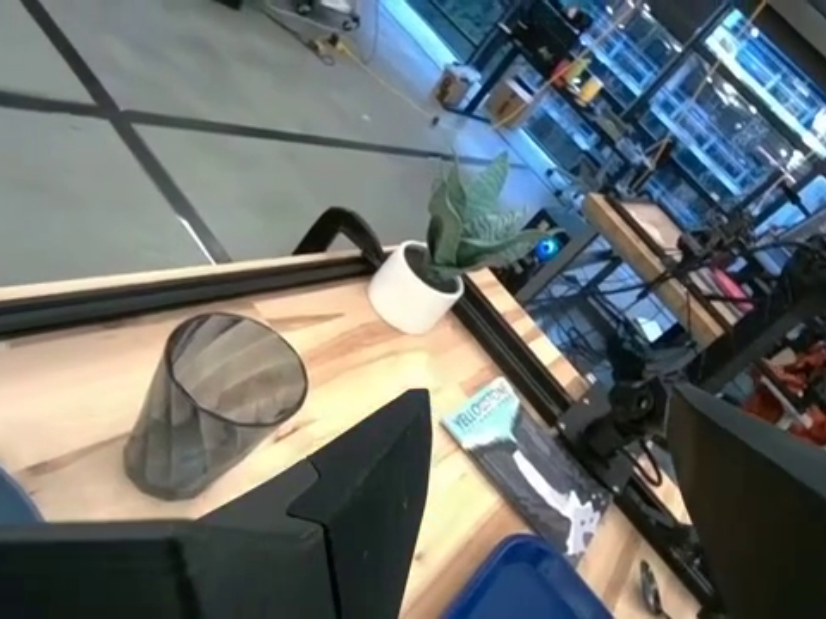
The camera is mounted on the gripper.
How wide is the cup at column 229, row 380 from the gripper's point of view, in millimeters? The physical width of the cup at column 229, row 380 comes out to 76 millimeters.
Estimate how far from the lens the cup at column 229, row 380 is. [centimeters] The distance between the lens and the cup at column 229, row 380 is 39.1 centimeters.
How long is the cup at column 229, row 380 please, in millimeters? The maximum extent of the cup at column 229, row 380 is roughly 130 millimeters.
